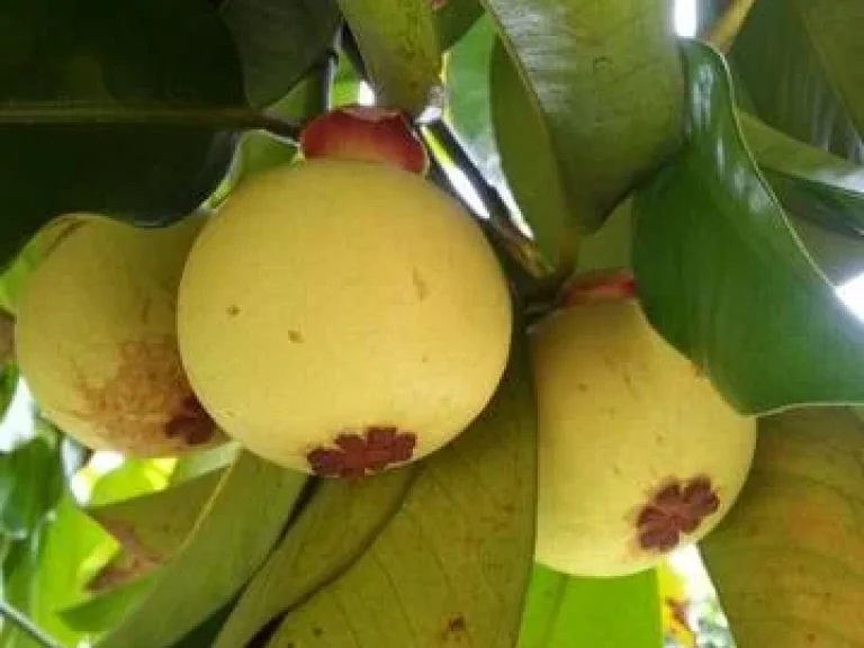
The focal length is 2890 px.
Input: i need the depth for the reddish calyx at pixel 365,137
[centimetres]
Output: 52.3cm
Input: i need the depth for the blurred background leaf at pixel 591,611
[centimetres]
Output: 64.7cm
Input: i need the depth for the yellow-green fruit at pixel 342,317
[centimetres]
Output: 48.8cm
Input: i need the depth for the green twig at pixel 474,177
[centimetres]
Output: 58.3cm
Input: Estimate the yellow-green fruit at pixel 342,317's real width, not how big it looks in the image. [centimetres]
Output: 5.7cm
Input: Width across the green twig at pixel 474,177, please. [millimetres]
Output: 7mm
